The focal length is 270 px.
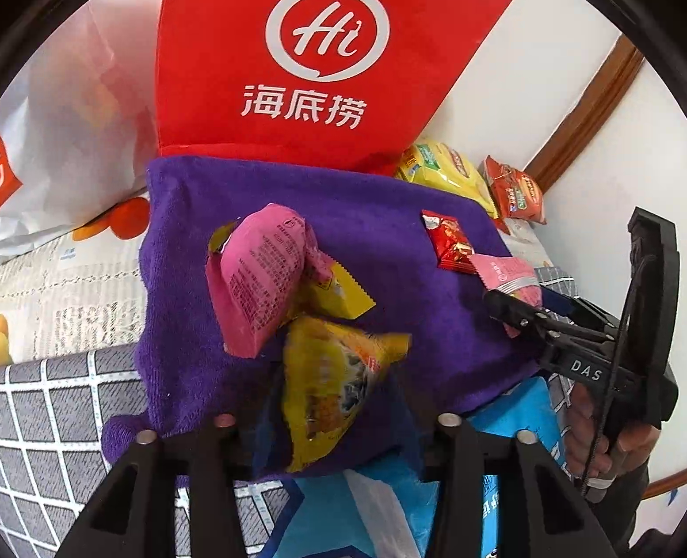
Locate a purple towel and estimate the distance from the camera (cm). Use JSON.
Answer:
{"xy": [375, 240], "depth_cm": 23.9}

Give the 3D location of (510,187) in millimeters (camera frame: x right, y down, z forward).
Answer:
(299, -170, 401)

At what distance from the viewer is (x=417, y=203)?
0.268 metres

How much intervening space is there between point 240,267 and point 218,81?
138 mm

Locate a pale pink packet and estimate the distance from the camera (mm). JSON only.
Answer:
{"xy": [509, 275], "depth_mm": 182}

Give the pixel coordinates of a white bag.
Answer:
(67, 125)

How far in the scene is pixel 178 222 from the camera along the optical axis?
152 millimetres

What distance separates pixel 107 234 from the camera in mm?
156

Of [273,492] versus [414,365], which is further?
[414,365]

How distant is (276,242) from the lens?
0.123 meters

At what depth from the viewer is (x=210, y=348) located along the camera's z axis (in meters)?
0.132

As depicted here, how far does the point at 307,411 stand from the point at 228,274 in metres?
0.074

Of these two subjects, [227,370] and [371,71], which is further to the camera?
[371,71]

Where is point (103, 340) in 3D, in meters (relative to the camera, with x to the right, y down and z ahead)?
(-0.154, 0.036, 0.120)

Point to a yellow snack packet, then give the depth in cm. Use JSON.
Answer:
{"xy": [332, 381], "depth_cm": 9.6}

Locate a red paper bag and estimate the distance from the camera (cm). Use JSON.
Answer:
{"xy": [305, 71], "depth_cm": 15.0}

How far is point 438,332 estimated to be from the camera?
0.689 ft

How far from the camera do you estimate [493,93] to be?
0.312 m

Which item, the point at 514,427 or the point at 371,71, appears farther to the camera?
the point at 371,71

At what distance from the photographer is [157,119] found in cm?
13.8

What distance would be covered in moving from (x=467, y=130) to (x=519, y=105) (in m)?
0.135

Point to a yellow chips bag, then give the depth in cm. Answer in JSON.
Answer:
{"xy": [446, 173], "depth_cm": 30.2}

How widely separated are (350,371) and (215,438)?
0.054 meters
